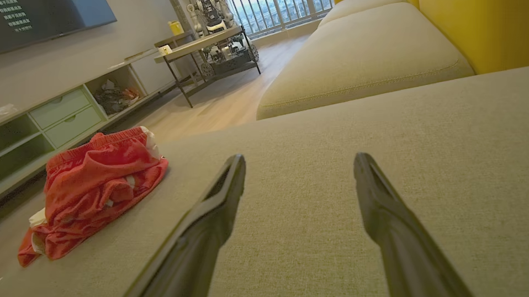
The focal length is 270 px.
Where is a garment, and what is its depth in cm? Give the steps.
Position in the image: (93, 183)
Opposite edges: (55, 155), (105, 226)
Apparent size = √((105 − 55)² + (226 − 155)²) = 87 px
Actual size ≈ 12.2 cm
Depth = focal length × actual size / apparent size = 270 × 12.2 / 87 = 37.9 cm
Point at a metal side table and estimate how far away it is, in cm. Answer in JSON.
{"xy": [205, 42], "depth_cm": 211.0}
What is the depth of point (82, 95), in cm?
207.6
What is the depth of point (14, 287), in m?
0.36
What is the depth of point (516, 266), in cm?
18.0
